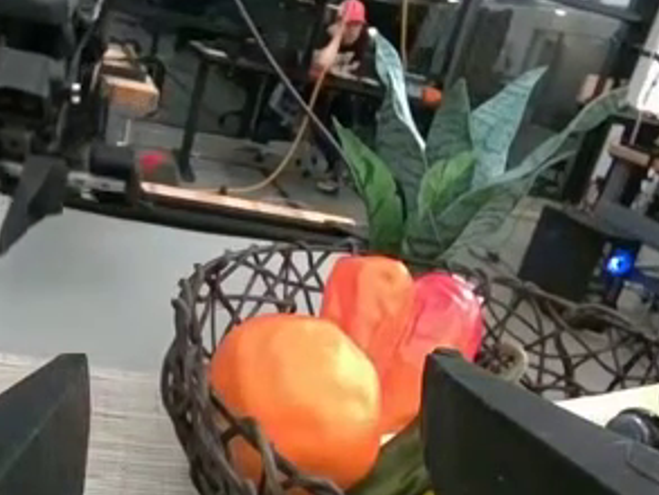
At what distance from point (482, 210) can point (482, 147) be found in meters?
0.047

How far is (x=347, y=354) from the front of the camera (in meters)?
0.289

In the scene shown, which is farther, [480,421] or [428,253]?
[428,253]

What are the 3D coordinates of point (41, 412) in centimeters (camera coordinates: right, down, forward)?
(-3.2, 1.9, 7.8)

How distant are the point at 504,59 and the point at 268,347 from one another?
5036 mm

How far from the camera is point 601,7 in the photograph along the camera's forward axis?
200.15 inches

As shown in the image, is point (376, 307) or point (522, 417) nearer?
point (522, 417)

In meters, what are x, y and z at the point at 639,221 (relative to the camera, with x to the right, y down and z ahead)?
(1.413, -0.117, 3.698)

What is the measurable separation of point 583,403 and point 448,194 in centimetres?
20.2

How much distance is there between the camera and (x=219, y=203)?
83.7cm

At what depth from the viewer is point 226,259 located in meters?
0.378

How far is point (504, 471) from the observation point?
8.6cm

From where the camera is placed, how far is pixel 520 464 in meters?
0.083

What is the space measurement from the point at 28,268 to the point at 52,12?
0.198 m

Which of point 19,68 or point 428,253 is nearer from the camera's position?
point 19,68

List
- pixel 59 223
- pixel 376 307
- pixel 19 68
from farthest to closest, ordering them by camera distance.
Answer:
pixel 59 223 → pixel 19 68 → pixel 376 307

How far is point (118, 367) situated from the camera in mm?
454

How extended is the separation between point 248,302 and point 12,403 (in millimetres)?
323

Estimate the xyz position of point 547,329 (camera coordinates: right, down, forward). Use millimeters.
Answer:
(130, 50, 474)

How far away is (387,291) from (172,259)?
35.2cm

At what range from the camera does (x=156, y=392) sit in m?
0.441

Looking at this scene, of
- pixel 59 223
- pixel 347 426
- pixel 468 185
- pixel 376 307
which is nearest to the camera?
pixel 347 426

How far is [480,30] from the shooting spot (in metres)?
4.932
